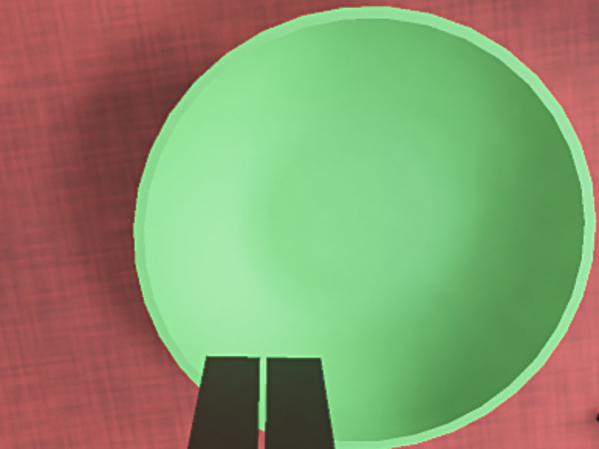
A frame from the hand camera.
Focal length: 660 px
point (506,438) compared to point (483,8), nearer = point (483,8)
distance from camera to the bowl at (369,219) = 22.2 cm
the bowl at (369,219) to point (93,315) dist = 10.1 cm
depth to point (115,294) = 23.0 cm
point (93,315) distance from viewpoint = 23.1 cm
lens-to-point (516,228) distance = 21.3 cm
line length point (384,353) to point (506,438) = 6.2 cm
